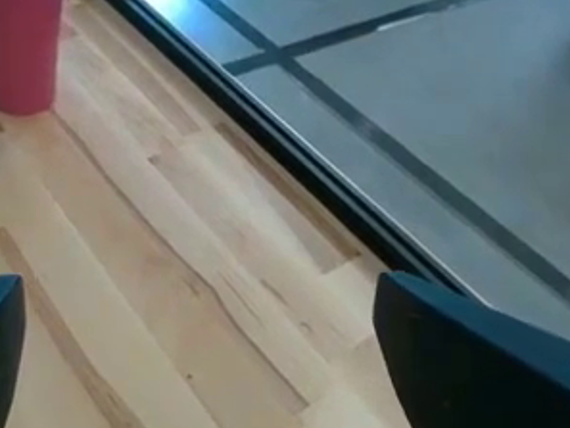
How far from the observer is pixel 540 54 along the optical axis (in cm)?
254.3

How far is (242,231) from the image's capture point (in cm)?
47.8

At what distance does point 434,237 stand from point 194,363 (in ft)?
4.709

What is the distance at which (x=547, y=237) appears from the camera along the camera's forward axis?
1.867 meters

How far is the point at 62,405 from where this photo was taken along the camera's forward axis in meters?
0.353

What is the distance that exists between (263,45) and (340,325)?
188.3cm

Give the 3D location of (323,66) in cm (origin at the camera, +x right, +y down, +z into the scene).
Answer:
(11.9, -50.4, 218.5)

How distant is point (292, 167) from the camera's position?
1.740 feet

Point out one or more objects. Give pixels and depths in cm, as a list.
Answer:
- pink cup (20, 35): 44.2 cm

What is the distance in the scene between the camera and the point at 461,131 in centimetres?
210.7

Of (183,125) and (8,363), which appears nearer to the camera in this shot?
(8,363)

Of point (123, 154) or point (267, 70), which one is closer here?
point (123, 154)

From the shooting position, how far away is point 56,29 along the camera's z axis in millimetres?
464

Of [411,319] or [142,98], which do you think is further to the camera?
[142,98]

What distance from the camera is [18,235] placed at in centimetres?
42.3

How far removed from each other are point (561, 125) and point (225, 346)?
2092 millimetres

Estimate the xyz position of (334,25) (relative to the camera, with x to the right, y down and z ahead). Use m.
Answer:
(0.173, -0.701, 2.390)

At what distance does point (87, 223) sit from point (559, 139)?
2.030 meters
